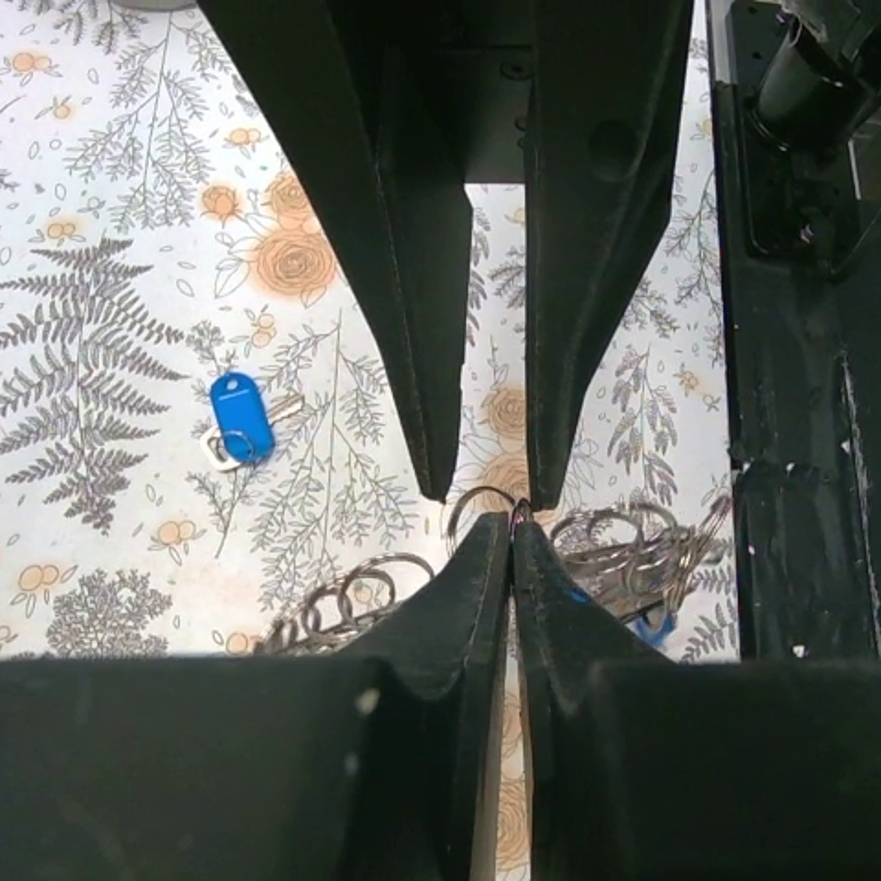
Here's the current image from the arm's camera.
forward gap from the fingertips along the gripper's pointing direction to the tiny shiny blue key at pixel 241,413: 15.1 centimetres
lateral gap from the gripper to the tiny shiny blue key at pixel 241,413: 13.3 centimetres left
